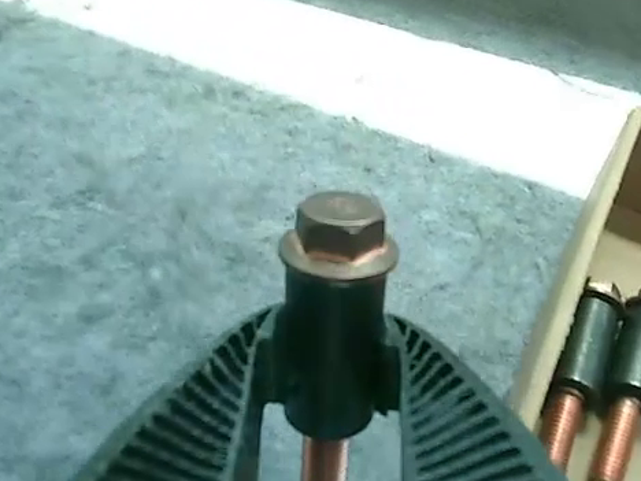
Estimate the distance between the camera and pixel x=610, y=420. (Unit: centimetres) Answer in a sentence.
The estimated depth of pixel x=610, y=420 from the camera is 19.4 centimetres.
Does pixel x=52, y=355 fall at a range of less than 45 centimetres from the camera? Yes or no?
Yes.
What's the extra depth of pixel x=633, y=8 beyond pixel x=397, y=106 (centimetres)? Answer in a sentence.
The depth gap between pixel x=397, y=106 and the farther pixel x=633, y=8 is 6.8 centimetres.
How far does the camera sit from pixel x=67, y=170 (centimetres)? Tell me briefly.
The camera depth at pixel x=67, y=170 is 26.8 centimetres.
Guess how far pixel x=166, y=196 is from the lens. (Unit: centimetres) Tell me briefly.
Pixel x=166, y=196 sits 26.0 centimetres from the camera.
Can you tell if pixel x=307, y=33 is more than 85 centimetres away from the camera? Yes or no?
No.
How far from pixel x=610, y=420 is pixel x=67, y=170 (centimetres)? Answer in a sentence.
The vector from pixel x=67, y=170 to pixel x=610, y=420 has a length of 22.8 centimetres.
